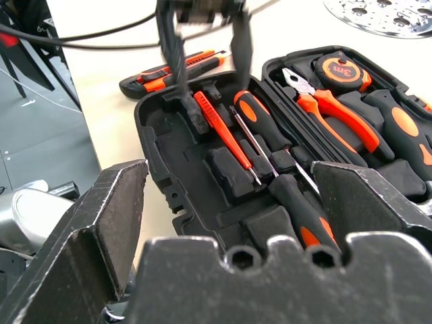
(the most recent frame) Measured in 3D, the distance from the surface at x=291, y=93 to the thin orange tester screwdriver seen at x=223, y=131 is 9.6 cm.
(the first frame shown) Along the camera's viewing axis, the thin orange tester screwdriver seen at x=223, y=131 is 25.2 cm out.
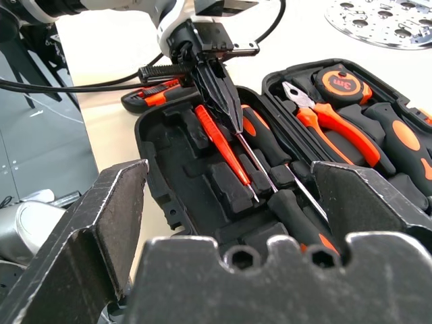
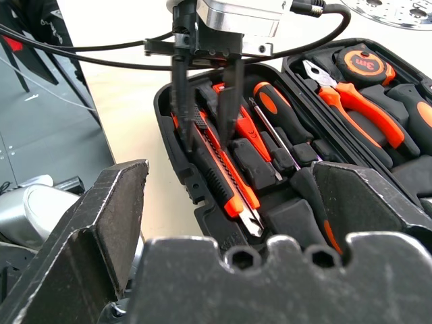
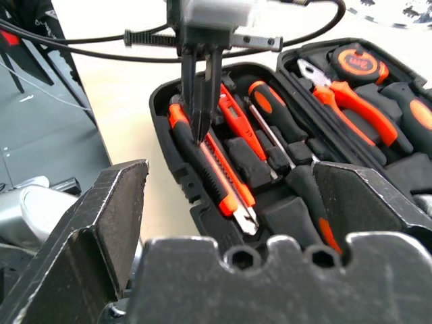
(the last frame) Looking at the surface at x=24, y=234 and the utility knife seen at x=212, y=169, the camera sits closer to the utility knife seen at x=212, y=169.
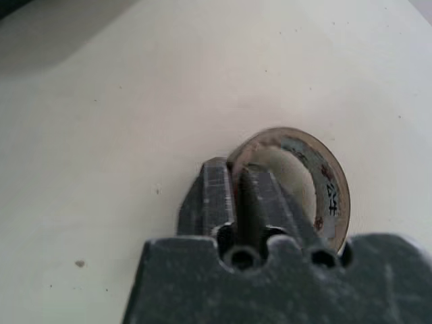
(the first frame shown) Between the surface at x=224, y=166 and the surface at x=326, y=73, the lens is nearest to the surface at x=224, y=166.
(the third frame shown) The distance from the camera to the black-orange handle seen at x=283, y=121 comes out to 25.3 cm.
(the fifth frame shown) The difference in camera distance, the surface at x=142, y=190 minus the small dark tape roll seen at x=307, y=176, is -2.7 cm.
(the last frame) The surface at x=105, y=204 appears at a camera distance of 9.6 cm.
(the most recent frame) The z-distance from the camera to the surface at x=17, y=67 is 9.4 cm.
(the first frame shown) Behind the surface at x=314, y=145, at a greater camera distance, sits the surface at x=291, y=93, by 4.6 cm.
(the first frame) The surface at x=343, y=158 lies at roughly 23.6 cm from the camera.
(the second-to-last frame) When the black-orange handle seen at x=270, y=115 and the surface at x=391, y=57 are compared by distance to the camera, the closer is the black-orange handle seen at x=270, y=115.
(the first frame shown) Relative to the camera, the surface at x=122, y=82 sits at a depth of 30.9 cm.
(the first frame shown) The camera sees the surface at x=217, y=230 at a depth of 20.9 cm.
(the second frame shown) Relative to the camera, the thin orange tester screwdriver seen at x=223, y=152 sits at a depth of 25.2 cm.
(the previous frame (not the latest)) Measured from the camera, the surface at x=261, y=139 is 24.6 cm away.
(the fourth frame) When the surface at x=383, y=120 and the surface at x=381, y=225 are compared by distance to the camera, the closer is the surface at x=381, y=225.
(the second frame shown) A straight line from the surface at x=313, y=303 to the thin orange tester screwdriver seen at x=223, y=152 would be 21.4 cm long.
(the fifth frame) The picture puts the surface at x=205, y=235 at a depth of 6.5 cm.
